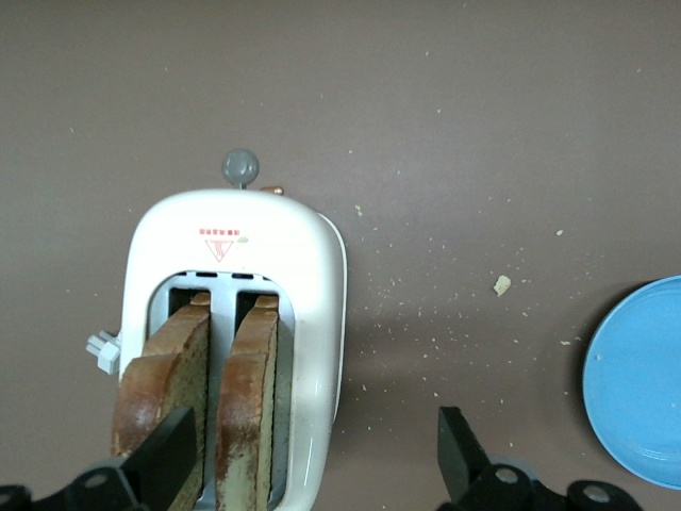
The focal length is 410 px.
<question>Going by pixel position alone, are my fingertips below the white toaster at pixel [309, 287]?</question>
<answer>yes</answer>
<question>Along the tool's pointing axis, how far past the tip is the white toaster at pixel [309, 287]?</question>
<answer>8.4 cm</answer>
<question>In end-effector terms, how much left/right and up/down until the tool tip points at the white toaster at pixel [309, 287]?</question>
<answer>left: 1.1 cm / up: 3.9 cm</answer>
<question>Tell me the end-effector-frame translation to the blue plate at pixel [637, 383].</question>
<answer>right: 29.3 cm / down: 7.6 cm / forward: 22.3 cm</answer>
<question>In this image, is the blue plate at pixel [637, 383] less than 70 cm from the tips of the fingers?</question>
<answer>yes</answer>
